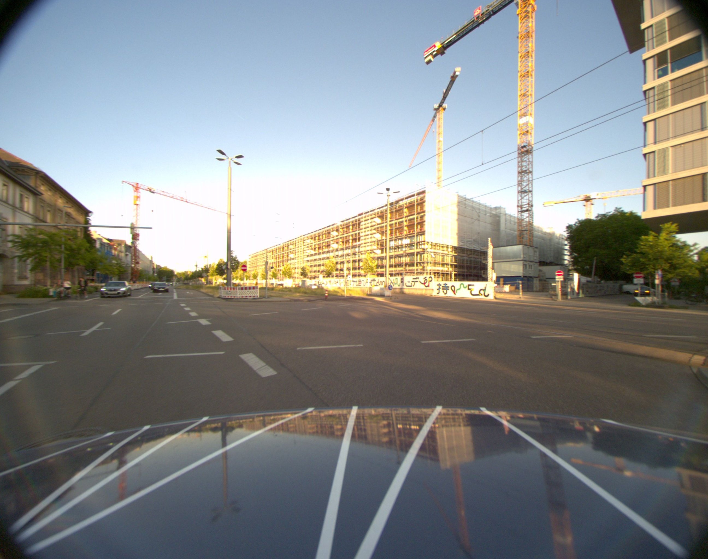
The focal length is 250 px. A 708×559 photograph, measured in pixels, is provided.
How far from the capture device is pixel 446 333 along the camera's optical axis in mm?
8057

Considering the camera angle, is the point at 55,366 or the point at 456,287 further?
the point at 456,287

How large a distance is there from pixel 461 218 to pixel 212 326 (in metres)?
56.9

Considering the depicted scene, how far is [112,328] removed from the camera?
348 inches

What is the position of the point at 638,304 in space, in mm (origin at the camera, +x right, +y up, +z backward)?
(24407, -1923, -21454)

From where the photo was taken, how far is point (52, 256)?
24124 mm

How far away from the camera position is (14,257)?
85.5ft

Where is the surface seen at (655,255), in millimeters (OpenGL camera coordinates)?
(25026, 2231, -20725)

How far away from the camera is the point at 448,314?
41.9 ft

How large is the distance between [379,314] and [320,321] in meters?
3.70

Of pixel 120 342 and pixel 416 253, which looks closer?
pixel 120 342

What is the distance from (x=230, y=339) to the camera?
7.01 metres

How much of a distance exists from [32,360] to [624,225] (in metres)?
95.0

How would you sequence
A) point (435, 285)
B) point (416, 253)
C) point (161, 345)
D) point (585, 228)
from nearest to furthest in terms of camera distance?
point (161, 345) < point (435, 285) < point (416, 253) < point (585, 228)

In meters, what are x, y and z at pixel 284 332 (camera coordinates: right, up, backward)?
(-2.25, -1.59, -7.91)

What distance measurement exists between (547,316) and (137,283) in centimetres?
6611

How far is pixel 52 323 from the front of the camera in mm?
9868

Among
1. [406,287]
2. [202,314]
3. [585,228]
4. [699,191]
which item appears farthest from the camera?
[585,228]

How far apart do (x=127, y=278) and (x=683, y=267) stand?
8996 cm

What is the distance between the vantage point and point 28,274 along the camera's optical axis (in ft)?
94.6

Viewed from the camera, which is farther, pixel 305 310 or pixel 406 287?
pixel 406 287

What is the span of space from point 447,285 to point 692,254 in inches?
800

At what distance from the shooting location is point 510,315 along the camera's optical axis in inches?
503
